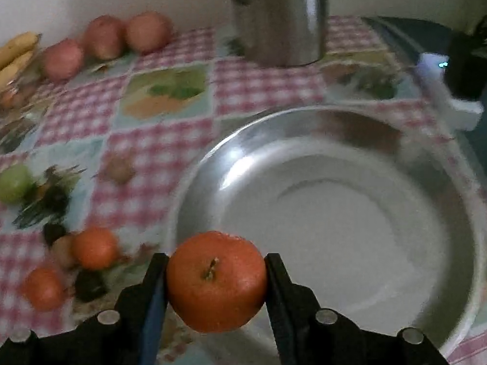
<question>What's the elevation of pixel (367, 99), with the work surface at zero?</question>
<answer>roughly 0 mm</answer>
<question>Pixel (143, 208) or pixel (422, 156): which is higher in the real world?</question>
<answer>pixel (422, 156)</answer>
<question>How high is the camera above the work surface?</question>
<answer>roughly 202 mm</answer>
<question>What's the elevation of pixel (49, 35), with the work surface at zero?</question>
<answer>roughly 62 mm</answer>
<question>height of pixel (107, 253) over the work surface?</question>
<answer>roughly 21 mm</answer>
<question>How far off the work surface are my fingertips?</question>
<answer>roughly 78 mm</answer>
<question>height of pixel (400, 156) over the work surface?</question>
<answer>roughly 15 mm</answer>
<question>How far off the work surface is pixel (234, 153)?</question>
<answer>roughly 20 mm</answer>
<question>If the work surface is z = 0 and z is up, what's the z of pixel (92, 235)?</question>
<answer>roughly 30 mm</answer>
